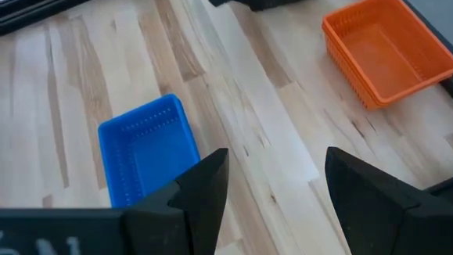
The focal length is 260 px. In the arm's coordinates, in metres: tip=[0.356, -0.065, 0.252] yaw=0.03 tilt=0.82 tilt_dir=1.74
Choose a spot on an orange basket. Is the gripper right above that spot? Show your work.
Orange basket: at (388, 48)
Going straight down, the gripper lands at: (286, 212)
Offset right in the picture ≈ 0.174 m
Offset up in the picture ≈ 0.243 m
Picture right, in the arm's axes = (cos(yaw), sin(yaw)) = (cos(0.03), sin(0.03)) = (1.000, 0.030)
Picture up, in the arm's axes = (-sin(yaw), cos(yaw)) = (-0.030, 1.000)
Move = offset right × picture right + offset up × picture up = 0.174 × (1.000, 0.030) + 0.243 × (-0.030, 1.000) = (0.167, 0.248) m
New position = tip + move = (0.356, -0.065) + (0.167, 0.248) = (0.523, 0.183) m
Distance to move = √(0.167² + 0.248²) = 0.299 m
Lined up (within 0.02 m)? 0.299 ≥ 0.02, so no
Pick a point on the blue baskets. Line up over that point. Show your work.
Blue baskets: at (149, 149)
Going straight down, the gripper lands at: (286, 212)
Offset right in the picture ≈ -0.201 m
Offset up in the picture ≈ 0.088 m
Picture right, in the arm's axes = (cos(yaw), sin(yaw)) = (cos(0.03), sin(0.03)) = (1.000, 0.030)
Picture up, in the arm's axes = (-sin(yaw), cos(yaw)) = (-0.030, 1.000)
Move = offset right × picture right + offset up × picture up = -0.201 × (1.000, 0.030) + 0.088 × (-0.030, 1.000) = (-0.204, 0.082) m
New position = tip + move = (0.356, -0.065) + (-0.204, 0.082) = (0.152, 0.017) m
Distance to move = √((-0.204)² + 0.082²) = 0.220 m
Already lined up (within 0.02 m)? 0.220 ≥ 0.02, so no
